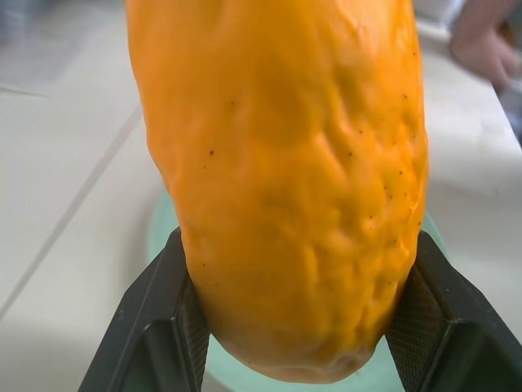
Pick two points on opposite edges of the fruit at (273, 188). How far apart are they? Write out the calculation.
Actual size: about 5.0 cm
Edges: (170, 194), (427, 181)
Size in the image = sqrt((427 - 170)^2 + (194 - 181)^2) = 257 px
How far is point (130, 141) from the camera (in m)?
0.267
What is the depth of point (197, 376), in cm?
6.7
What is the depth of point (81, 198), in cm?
22.6
